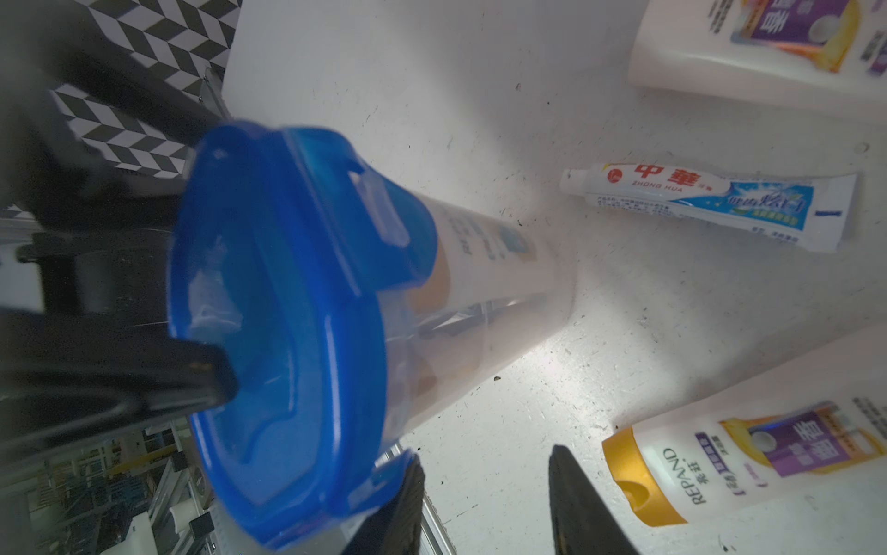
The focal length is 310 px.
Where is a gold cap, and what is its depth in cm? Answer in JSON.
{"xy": [629, 471], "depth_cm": 14.4}
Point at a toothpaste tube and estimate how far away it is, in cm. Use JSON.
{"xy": [790, 209], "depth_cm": 11.8}
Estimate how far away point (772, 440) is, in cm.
11.4
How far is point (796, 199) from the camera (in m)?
0.12
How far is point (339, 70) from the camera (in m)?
0.27
